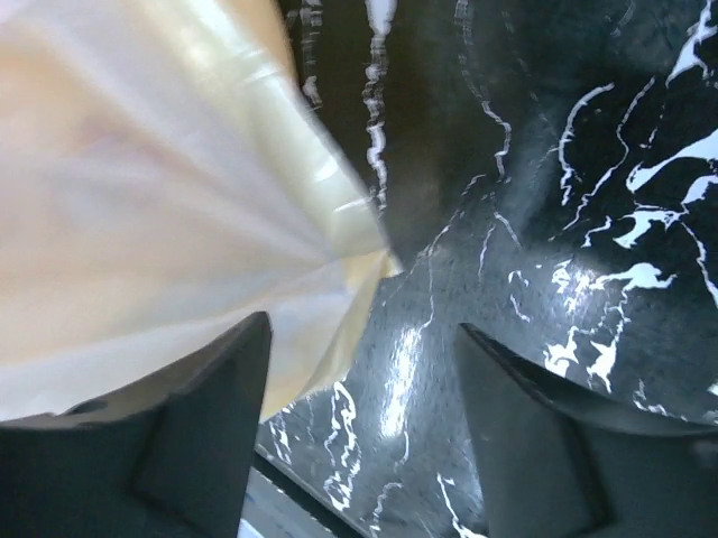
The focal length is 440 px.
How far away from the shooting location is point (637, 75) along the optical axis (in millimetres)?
129

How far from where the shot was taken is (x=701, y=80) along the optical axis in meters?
0.121

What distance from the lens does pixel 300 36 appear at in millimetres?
192

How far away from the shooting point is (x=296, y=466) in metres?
0.372

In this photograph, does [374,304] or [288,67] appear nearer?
[288,67]

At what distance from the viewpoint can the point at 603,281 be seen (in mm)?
159

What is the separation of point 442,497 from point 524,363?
0.203 metres

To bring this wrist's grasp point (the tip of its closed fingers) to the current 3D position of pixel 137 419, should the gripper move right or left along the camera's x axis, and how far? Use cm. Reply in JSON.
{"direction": "left", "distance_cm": 3.2}

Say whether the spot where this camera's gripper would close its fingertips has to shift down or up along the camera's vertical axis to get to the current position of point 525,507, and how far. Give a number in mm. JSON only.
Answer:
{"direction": "down", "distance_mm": 26}

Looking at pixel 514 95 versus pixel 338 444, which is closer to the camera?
pixel 514 95

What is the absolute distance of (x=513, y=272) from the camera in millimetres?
179

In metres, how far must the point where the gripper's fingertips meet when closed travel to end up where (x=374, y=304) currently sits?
0.085

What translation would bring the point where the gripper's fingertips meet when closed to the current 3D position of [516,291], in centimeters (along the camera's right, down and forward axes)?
(6.5, -1.2, 3.2)

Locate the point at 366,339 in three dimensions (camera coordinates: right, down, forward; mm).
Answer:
(2, 37, 249)

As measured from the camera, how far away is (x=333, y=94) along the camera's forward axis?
7.65 inches

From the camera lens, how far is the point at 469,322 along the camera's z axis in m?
0.202

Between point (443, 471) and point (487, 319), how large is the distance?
11.5cm

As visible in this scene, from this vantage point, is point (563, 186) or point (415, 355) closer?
point (563, 186)

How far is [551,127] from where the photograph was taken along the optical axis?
0.148 meters

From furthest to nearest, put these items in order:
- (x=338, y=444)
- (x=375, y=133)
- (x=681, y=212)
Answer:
(x=338, y=444), (x=375, y=133), (x=681, y=212)

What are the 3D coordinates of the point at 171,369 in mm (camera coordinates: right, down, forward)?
(-43, 21, 98)

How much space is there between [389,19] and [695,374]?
171mm

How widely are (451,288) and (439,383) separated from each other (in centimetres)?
5.9

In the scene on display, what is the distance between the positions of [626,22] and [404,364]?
0.176m

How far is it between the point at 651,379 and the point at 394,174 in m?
0.130

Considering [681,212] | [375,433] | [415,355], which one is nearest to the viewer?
[681,212]

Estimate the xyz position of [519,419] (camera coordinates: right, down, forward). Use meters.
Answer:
(0.031, 0.029, 0.087)
